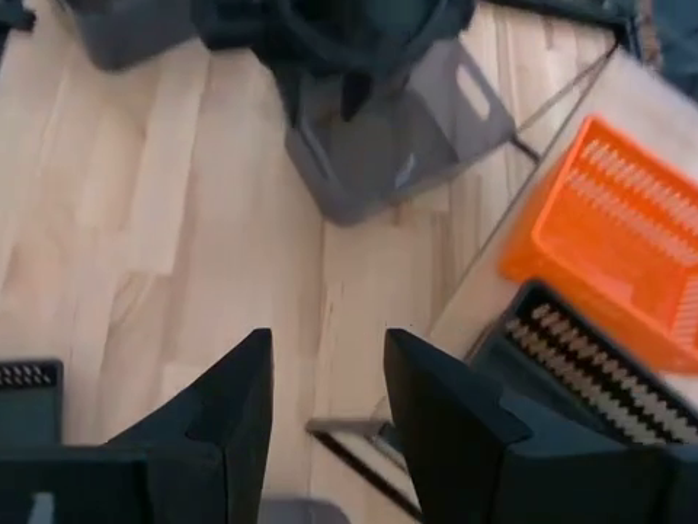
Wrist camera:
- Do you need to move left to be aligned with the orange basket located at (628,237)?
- no
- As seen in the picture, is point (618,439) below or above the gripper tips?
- below
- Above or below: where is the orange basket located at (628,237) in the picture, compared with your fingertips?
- above
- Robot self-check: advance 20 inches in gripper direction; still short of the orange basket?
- no
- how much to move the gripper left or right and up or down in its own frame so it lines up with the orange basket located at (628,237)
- right: 9.7 inches; down: 2.0 inches
